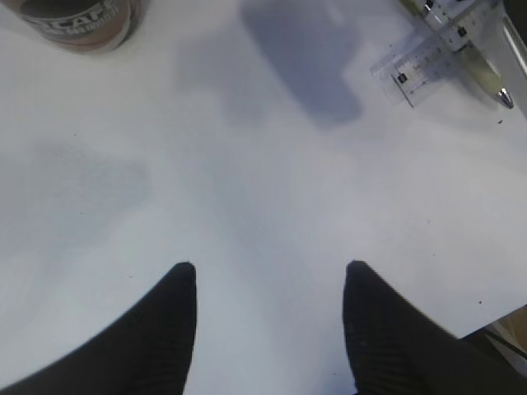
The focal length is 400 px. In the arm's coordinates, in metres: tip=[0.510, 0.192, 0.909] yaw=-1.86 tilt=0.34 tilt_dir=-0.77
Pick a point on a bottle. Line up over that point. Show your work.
Bottle: pixel (79, 25)
Going straight down, the gripper lands at: (232, 220)
Offset right in the image: about -0.074 m
Offset up in the image: about 0.098 m
Image right, in the arm's axes = (cos(yaw), sin(yaw)) = (cos(-1.86), sin(-1.86)) = (-0.285, -0.958)
Image up, in the arm's axes = (-sin(yaw), cos(yaw)) = (0.958, -0.285)
Move = offset right * image right + offset up * image up = -0.074 * (-0.285, -0.958) + 0.098 * (0.958, -0.285) = (0.115, 0.043) m
Target = tip + move = (0.510, 0.192) + (0.115, 0.043) = (0.625, 0.235) m
Length of the move = sqrt(0.115^2 + 0.043^2) = 0.123 m
Already lined up (within 0.02 m)? 0.123 >= 0.02, so no
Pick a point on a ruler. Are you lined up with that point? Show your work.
Ruler: pixel (422, 63)
Going straight down, the gripper lands at: (232, 220)
Offset right in the image: about 0.123 m
Offset up in the image: about 0.101 m
Image right, in the arm's axes = (cos(yaw), sin(yaw)) = (cos(-1.86), sin(-1.86)) = (-0.285, -0.958)
Image up, in the arm's axes = (-sin(yaw), cos(yaw)) = (0.958, -0.285)
Move = offset right * image right + offset up * image up = 0.123 * (-0.285, -0.958) + 0.101 * (0.958, -0.285) = (0.062, -0.147) m
Target = tip + move = (0.510, 0.192) + (0.062, -0.147) = (0.572, 0.045) m
Length of the move = sqrt(0.062^2 + (-0.147)^2) = 0.160 m
Lined up (within 0.02 m)? 0.160 >= 0.02, so no
